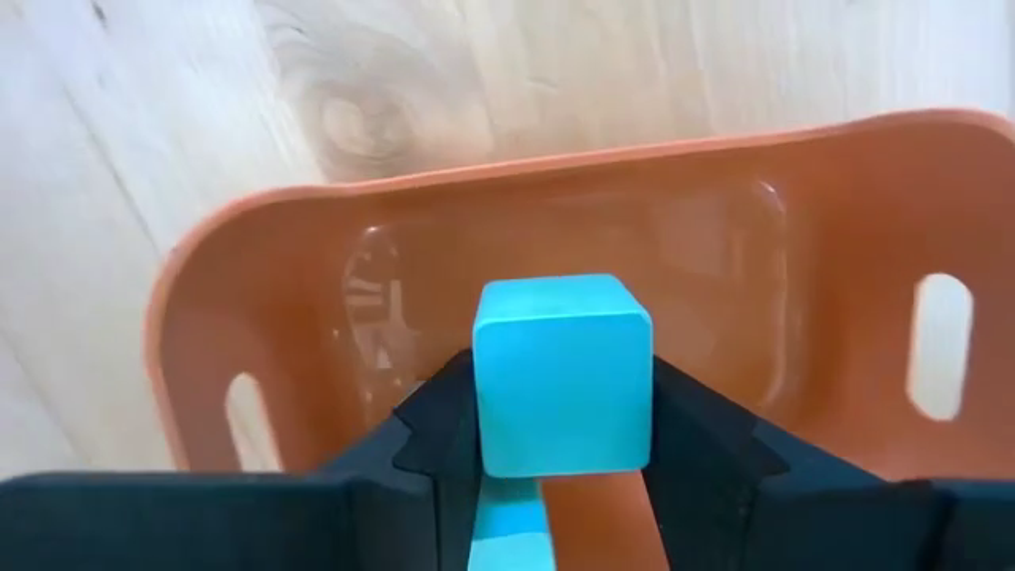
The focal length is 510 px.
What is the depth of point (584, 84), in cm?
14.8
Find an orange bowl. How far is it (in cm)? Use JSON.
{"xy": [793, 222], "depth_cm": 13.7}
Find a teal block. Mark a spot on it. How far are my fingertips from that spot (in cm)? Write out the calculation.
Where the fingertips would meet: at (559, 380), depth ≈ 11.0 cm
Teal block: at (565, 373), depth ≈ 8.5 cm
Ahead = object depth - fingertip depth = 8.5 - 11.0 = -2.5 cm
Right of the fingertips ≈ -0.1 cm
Down from the fingertips ≈ -0.5 cm
Distance = sqrt(ahead^2 + right^2 + down^2) = sqrt((-2.5)^2 + (-0.1)^2 + (-0.5)^2) = 2.6 cm
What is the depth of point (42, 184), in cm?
13.3
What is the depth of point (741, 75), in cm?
15.2
